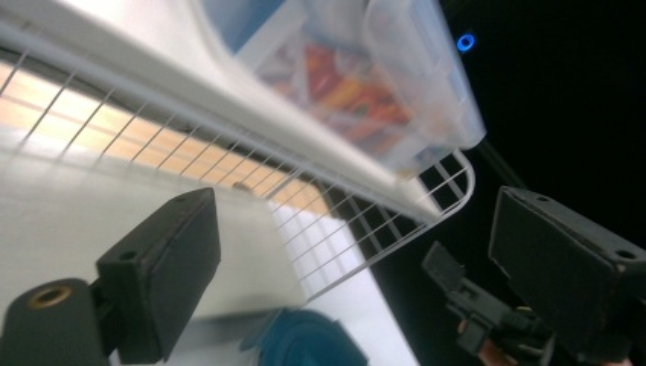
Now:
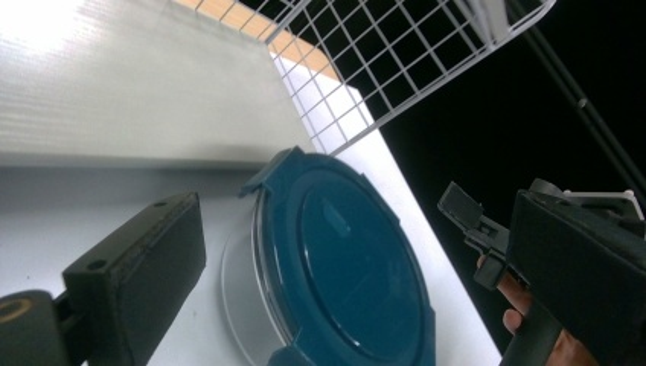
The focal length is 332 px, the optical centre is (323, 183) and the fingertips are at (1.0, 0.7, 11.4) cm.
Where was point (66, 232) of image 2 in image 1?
out of view
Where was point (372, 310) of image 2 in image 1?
out of view
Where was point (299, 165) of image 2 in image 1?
[286, 323]
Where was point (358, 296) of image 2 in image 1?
out of view
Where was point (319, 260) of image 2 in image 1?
out of view
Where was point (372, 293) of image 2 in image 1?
out of view
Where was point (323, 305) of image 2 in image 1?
out of view
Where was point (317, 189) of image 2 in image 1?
[300, 341]
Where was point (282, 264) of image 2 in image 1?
out of view
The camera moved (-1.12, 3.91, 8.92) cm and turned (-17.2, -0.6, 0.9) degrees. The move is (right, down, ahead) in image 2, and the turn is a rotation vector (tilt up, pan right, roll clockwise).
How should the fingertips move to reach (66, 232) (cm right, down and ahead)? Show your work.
Match in image 1: out of view, so can't triangulate
Depth ≈ 14.5 cm
Right of the camera ≈ -11.4 cm
Down from the camera ≈ 2.2 cm
Offset = (right, down, depth) - fingertips = (-11.4, 2.2, 14.5) - (1.0, 0.7, 11.4) = (-12.4, 1.5, 3.1) cm
Between the fingers? no
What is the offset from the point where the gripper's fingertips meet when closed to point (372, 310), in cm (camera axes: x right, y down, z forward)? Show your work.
Match in image 1: out of view, so can't triangulate
Depth ≈ 17.5 cm
Right of the camera = (x - centre x) * depth / focal length = (372 - 323) * 17.5 / 332 = 2.6 cm
Down from the camera = (y - centre y) * depth / focal length = (310 - 183) * 17.5 / 332 = 6.7 cm
Offset = (right, down, depth) - fingertips = (2.6, 6.7, 17.5) - (1.0, 0.7, 11.4) = (1.6, 6.0, 6.1) cm
Between the fingers? no
